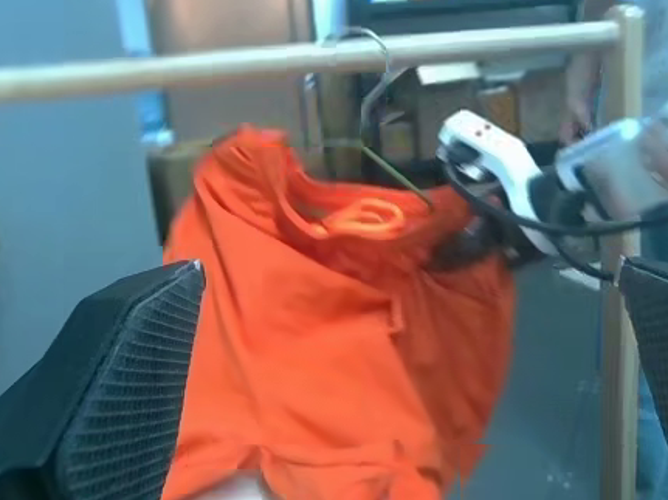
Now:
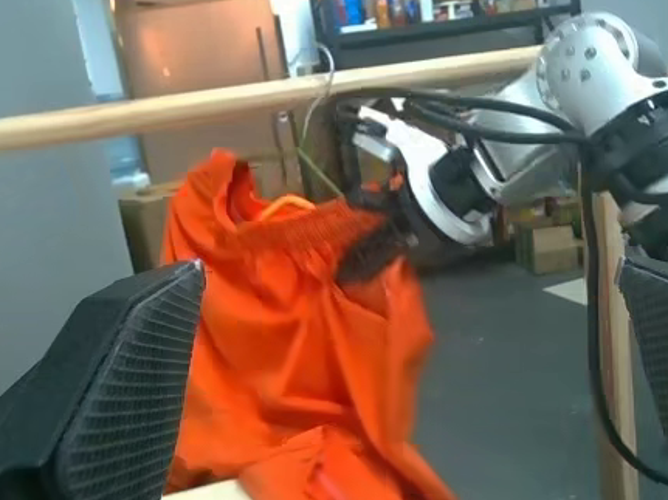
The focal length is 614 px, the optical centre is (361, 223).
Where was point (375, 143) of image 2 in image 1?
moved
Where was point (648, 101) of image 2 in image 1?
moved
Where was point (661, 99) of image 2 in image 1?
moved
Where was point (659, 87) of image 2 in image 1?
moved
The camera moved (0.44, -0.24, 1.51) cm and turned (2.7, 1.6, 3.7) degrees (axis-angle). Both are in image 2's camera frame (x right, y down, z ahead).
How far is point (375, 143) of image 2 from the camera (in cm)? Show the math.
Same point in image 1: it moved, so can't triangulate
Estimated depth ≈ 39.6 cm
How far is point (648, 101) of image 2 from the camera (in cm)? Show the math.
Same point in image 1: it moved, so can't triangulate
Estimated depth ≈ 29.4 cm
